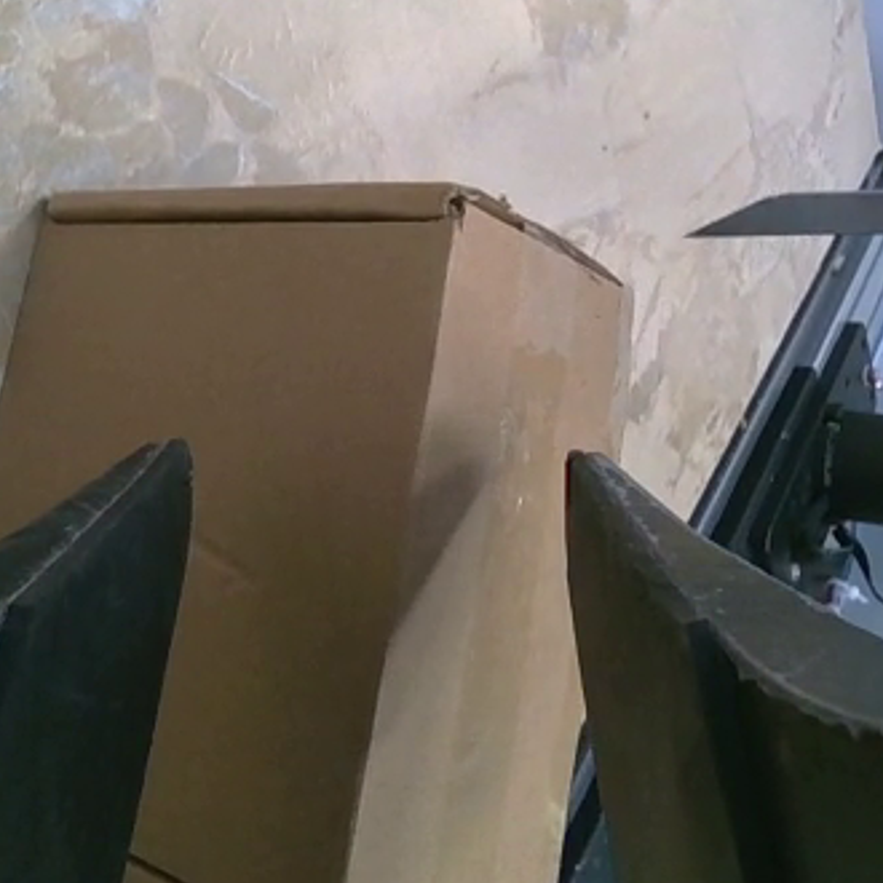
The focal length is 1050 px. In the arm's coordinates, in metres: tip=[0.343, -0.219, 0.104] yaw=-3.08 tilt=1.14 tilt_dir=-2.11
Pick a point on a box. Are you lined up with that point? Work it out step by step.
Box: pixel (381, 359)
Where the gripper would land if lowered straight down: (349, 463)
Error right in the picture ≈ 0.005 m
Error up in the picture ≈ 0.015 m
Picture right, in the arm's axes = (cos(yaw), sin(yaw)) = (cos(-3.08), sin(-3.08)) = (-0.998, -0.062)
Picture up, in the arm's axes = (-sin(yaw), cos(yaw)) = (0.062, -0.998)
Move = error right * picture right + error up * picture up = 0.005 * (-0.998, -0.062) + 0.015 * (0.062, -0.998) = (-0.004, -0.015) m
Target = tip + move = (0.343, -0.219) + (-0.004, -0.015) = (0.339, -0.234) m
Length of the move = sqrt((-0.004)^2 + (-0.015)^2) = 0.016 m
Lined up (within 0.02 m)? 0.016 < 0.02, so yes
